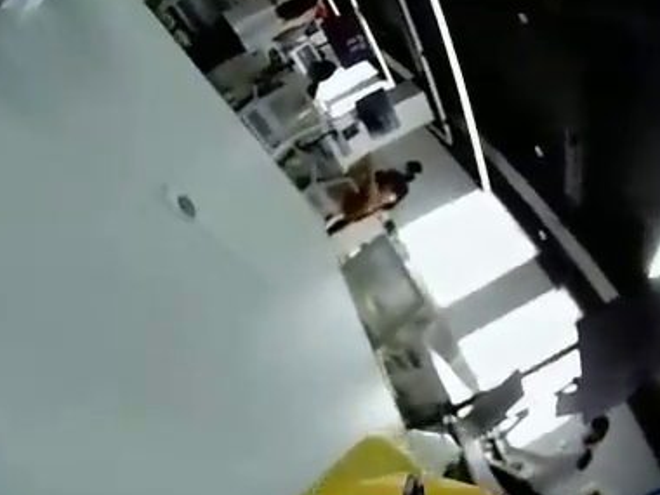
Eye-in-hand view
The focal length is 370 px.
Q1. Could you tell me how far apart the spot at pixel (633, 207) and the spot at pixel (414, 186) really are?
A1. 3.87 m.

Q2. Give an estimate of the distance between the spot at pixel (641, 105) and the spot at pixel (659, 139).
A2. 0.29 m.

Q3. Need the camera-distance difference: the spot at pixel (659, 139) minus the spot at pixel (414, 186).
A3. -4.32 m.

